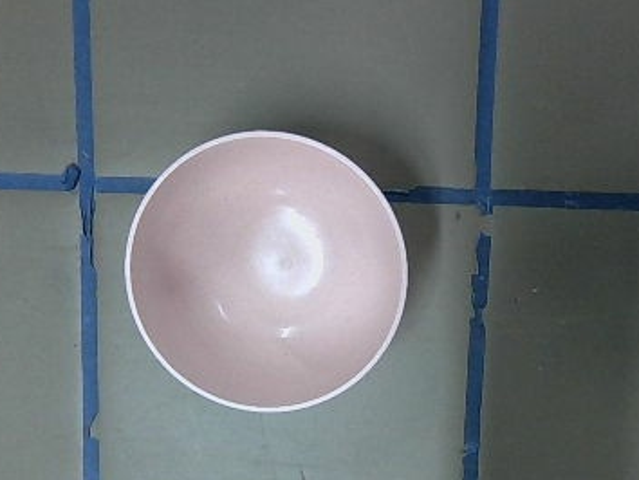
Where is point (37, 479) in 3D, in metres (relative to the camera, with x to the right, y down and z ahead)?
(-0.179, 0.153, 0.536)

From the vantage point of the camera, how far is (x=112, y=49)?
51.1cm

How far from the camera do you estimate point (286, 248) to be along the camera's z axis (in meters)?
0.503

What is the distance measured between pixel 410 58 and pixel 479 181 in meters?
0.081

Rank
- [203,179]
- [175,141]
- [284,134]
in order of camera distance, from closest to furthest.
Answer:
[284,134]
[203,179]
[175,141]

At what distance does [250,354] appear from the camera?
49.0cm

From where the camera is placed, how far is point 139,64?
51.0 cm

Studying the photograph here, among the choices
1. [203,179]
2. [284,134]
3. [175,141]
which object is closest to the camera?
[284,134]

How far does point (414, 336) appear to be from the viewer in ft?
1.651

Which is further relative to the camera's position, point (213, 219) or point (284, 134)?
point (213, 219)

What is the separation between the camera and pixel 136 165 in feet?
1.687

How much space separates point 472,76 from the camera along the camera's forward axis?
48.9 centimetres

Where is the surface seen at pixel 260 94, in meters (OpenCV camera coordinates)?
(-0.034, -0.085, 0.503)

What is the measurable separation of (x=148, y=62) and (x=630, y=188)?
0.292 meters

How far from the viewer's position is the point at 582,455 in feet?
1.631

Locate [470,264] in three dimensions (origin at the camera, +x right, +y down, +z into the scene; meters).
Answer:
(0.090, 0.014, 0.497)

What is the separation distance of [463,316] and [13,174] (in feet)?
0.931

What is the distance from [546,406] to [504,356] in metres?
0.041

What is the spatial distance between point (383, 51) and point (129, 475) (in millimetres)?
305

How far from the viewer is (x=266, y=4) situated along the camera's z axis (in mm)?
499

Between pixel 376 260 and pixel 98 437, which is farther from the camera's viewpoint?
pixel 98 437

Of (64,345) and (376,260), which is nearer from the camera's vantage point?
(376,260)
